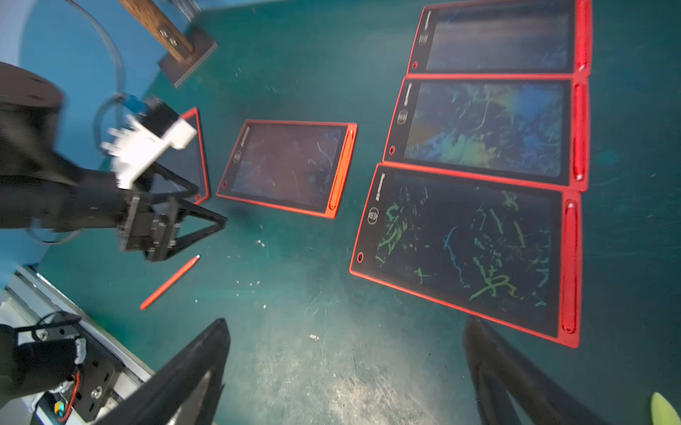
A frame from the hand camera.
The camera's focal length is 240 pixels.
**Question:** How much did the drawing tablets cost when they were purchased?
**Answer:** The photo does not show what the tablets cost, so their price cannot be determined.

**Question:** The spot at (379, 40) and the spot at (327, 219): which of them is farther from the lens?
**Answer:** The spot at (379, 40).

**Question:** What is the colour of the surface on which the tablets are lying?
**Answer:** The surface is dark green with a teal tint.

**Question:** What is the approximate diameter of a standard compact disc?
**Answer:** A standard compact disc is approximately 12 centimetres in diameter.

**Question:** How far into the scene is the spot at (621, 81), counting from the camera, in m?
**Answer:** 0.290 meters.

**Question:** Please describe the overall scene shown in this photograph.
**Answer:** Several drawing tablets lie on a dark, scuffed surface, with three of them arranged in a column on the right. A black robotic arm with a gripper reaches in from the left, and blurred dark gripper fingers appear at the bottom edge. Some of the tablet screens bear light, scribbled marks.

**Question:** From the camera, how far is the spot at (459, 337), in m?
**Answer:** 0.248 meters.

**Question:** Tell me the distance between the camera and the loose red stylus at (169, 283). Answer in m.
**Answer:** 0.379 meters.

